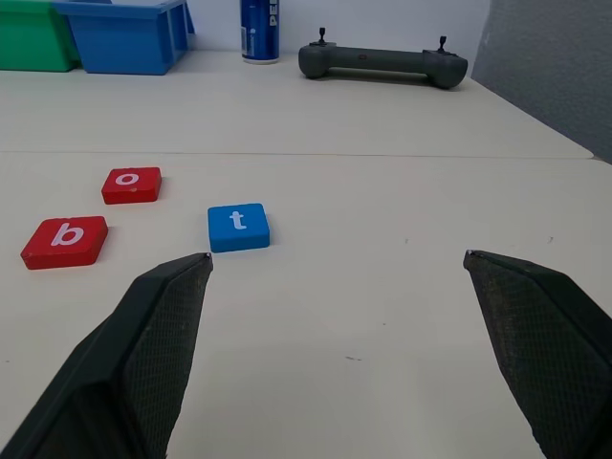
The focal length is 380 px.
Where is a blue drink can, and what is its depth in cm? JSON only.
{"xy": [258, 28], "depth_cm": 56.7}
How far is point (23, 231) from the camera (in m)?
0.21
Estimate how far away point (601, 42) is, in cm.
54.0
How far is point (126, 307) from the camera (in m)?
0.07
